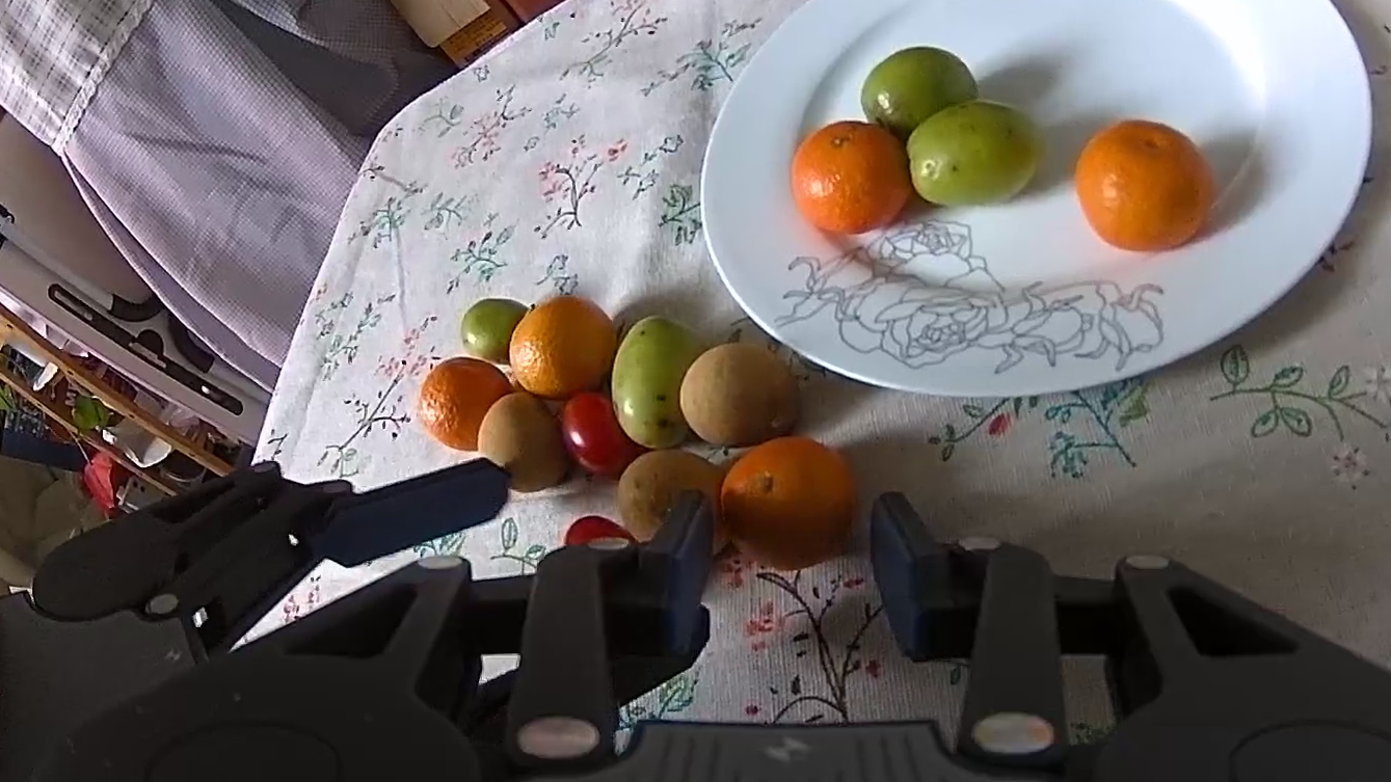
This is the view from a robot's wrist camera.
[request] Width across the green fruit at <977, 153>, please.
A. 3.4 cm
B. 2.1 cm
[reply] A.
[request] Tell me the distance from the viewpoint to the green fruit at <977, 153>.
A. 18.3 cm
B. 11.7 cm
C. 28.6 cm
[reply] A.
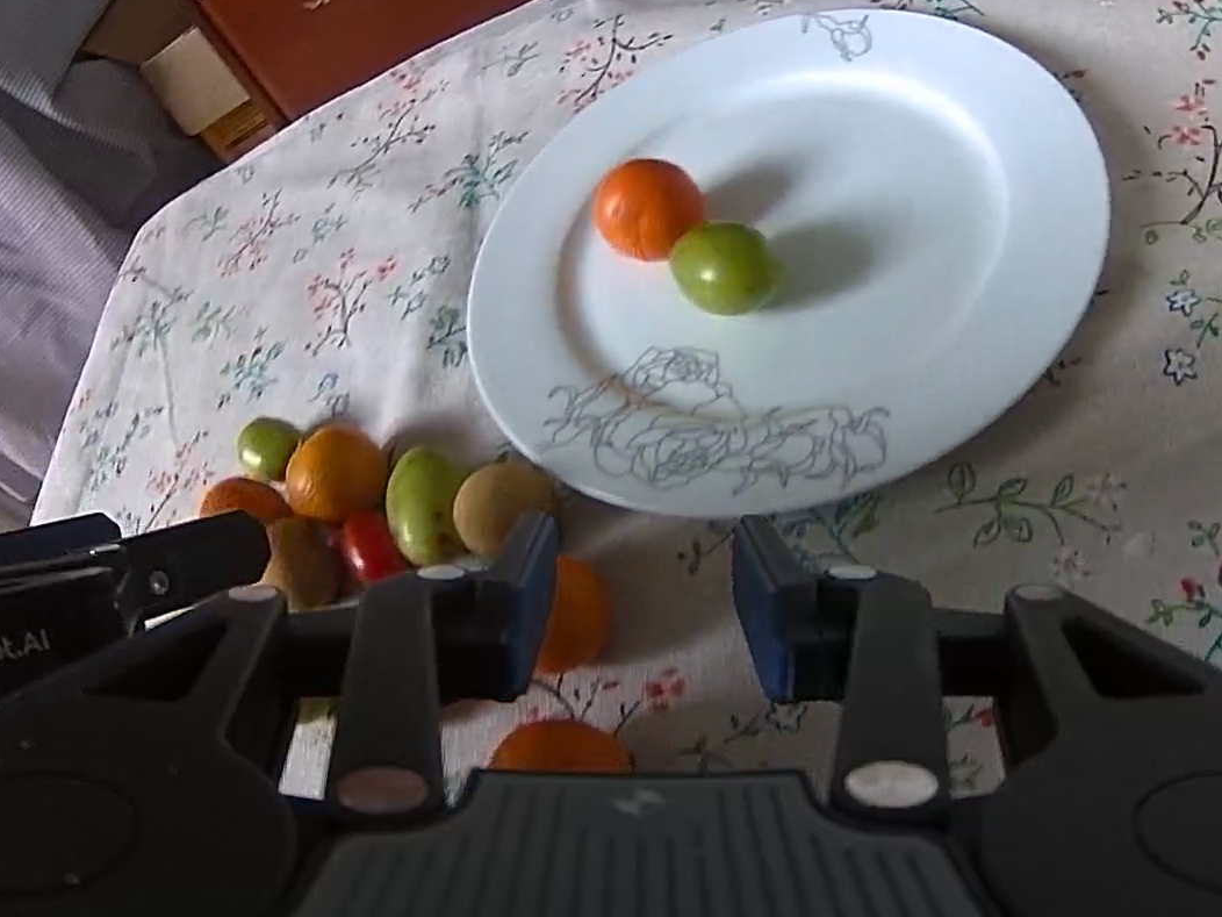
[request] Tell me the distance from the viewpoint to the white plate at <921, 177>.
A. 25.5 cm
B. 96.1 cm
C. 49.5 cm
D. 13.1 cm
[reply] A.
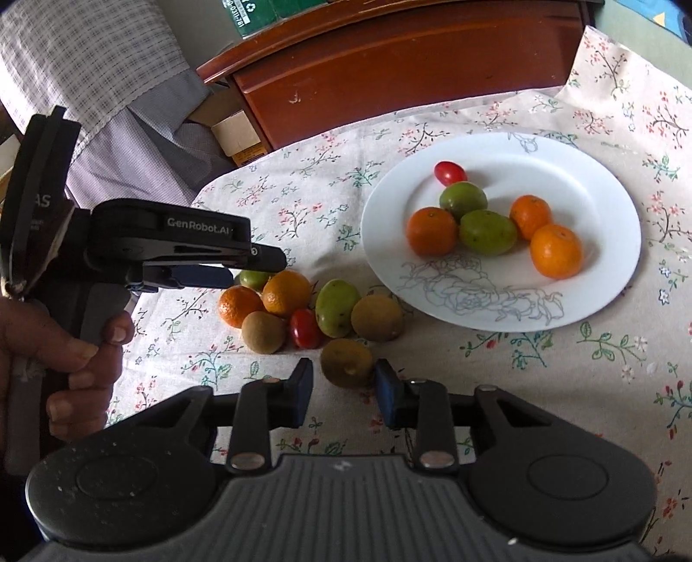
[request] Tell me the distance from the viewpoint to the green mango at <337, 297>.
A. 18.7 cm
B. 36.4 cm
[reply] A.
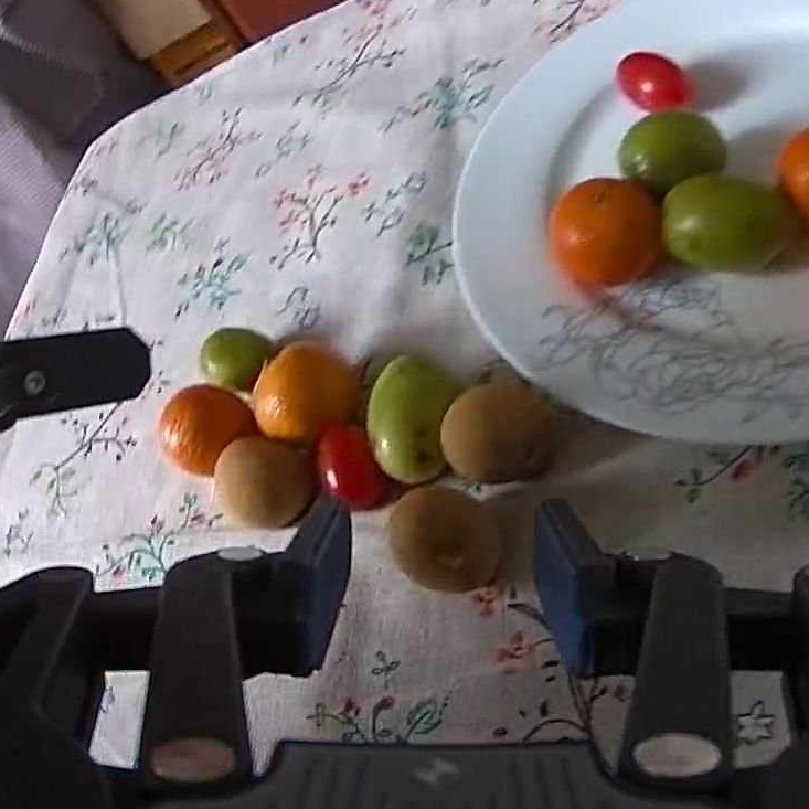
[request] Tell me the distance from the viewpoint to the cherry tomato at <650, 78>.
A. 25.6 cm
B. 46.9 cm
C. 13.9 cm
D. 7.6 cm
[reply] A.
